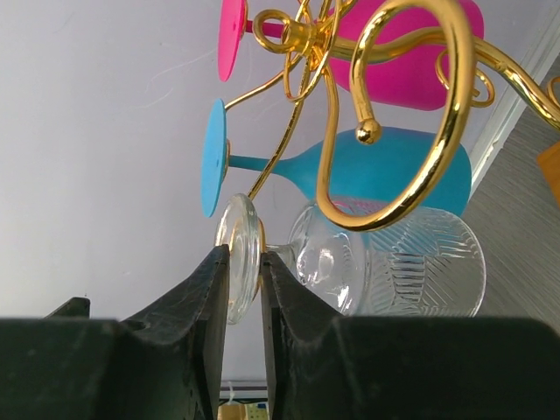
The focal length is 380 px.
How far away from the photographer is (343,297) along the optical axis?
0.537 ft

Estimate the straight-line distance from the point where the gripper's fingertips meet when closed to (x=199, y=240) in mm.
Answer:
402

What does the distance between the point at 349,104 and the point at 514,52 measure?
0.213 metres

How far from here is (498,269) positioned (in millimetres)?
441

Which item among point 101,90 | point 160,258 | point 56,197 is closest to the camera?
point 101,90

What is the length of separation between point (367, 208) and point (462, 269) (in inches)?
2.04

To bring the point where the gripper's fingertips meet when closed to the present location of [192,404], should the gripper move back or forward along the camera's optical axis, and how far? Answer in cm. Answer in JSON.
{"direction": "back", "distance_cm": 8.1}

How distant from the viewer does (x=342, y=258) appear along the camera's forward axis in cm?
16.5

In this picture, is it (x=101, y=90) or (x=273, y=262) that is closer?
(x=273, y=262)

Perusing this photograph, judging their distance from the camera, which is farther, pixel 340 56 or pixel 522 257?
pixel 522 257

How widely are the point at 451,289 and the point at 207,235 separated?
404mm

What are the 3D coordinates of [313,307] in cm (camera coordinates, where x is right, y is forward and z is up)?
(0.8, 8.7, -2.2)

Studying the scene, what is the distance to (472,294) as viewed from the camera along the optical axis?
0.582ft

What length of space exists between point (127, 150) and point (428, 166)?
0.431m

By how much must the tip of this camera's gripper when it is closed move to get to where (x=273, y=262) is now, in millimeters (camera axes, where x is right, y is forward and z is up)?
(12, -28, 1)

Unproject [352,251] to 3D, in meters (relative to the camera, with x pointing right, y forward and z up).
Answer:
(0.030, 0.163, -0.018)

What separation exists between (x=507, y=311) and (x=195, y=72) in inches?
16.88

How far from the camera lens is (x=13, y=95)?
38.3 centimetres

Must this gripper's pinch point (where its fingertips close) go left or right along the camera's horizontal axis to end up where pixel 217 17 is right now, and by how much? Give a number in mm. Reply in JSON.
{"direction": "left", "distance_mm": 51}

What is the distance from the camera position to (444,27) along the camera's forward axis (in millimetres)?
72

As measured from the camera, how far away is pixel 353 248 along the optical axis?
162mm

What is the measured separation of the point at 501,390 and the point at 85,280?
0.591 m

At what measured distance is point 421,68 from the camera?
0.842ft

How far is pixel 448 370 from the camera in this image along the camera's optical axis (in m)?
0.033

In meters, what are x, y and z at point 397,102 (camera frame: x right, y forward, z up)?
(0.088, 0.293, 0.081)

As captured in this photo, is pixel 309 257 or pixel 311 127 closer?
pixel 309 257

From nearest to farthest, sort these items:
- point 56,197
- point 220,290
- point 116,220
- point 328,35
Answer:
point 220,290
point 328,35
point 56,197
point 116,220
